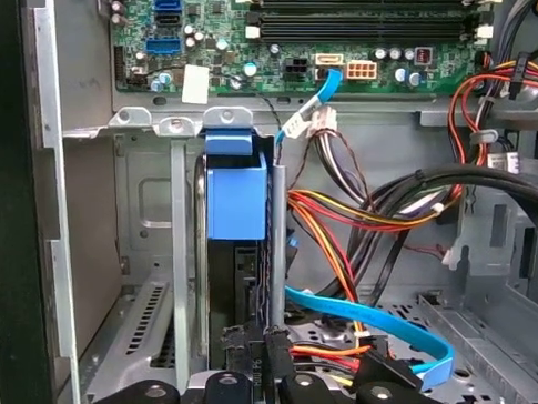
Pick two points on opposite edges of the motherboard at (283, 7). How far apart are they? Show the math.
Real size ~ 24.1 cm
Edge pixels: (109, 7), (493, 7)
Size in the image = 493 - 109 = 384 px
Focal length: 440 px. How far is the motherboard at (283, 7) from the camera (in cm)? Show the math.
Depth = focal length * real size / size in the image = 440 * 24.1 / 384 = 27.6 cm
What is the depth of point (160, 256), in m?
0.327
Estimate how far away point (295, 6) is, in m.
0.277
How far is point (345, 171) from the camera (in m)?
0.284
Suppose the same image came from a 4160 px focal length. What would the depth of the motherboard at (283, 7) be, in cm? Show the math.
Depth = focal length * real size / size in the image = 4160 * 24.1 / 384 = 261.1 cm
